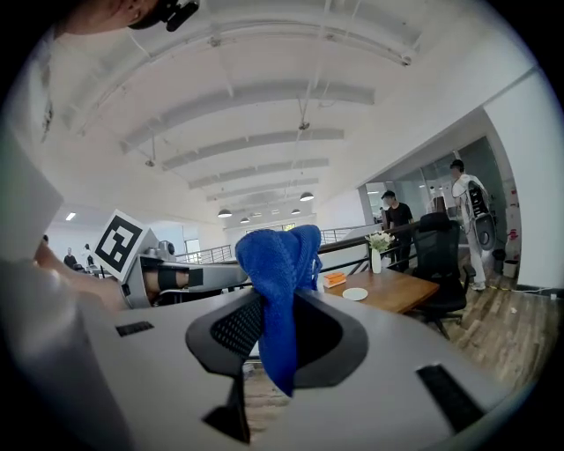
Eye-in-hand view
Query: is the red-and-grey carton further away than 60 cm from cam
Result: Not in the image
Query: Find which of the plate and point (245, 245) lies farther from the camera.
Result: plate
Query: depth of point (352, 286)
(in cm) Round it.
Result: 82
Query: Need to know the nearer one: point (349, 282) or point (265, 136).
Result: point (349, 282)
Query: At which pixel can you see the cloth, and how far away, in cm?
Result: (279, 283), 9 cm
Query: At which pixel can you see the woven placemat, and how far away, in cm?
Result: No woven placemat in view
